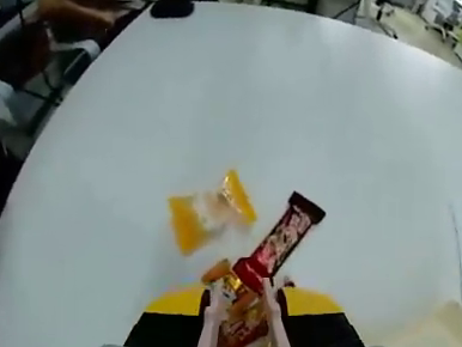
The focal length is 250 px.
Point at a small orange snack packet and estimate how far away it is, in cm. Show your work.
Pixel: (200, 215)
Opposite edges: (172, 229), (247, 195)
Span in pixels = √((247 - 172)² + (229 - 195)²) = 82 px
True span ≈ 7.5 cm
Depth = focal length · true span / span in pixels = 250 · 7.5 / 82 = 22.9 cm
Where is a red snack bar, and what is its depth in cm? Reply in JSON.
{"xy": [302, 215], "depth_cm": 22.2}
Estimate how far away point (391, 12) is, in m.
2.642
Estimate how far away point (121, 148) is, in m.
0.263
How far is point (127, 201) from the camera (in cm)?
23.1
